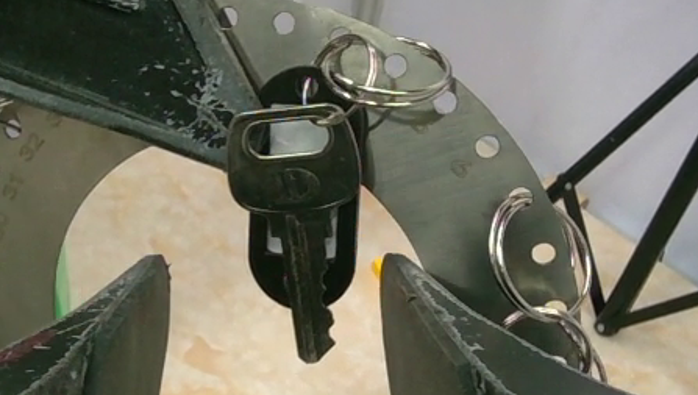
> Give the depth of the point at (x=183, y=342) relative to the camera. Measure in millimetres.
526 mm, roughly.
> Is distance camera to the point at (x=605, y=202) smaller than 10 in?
no
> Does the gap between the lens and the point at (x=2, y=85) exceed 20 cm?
no
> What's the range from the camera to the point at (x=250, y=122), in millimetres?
I'd say 120 mm.
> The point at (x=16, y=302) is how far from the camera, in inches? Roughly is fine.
Depth: 6 in.
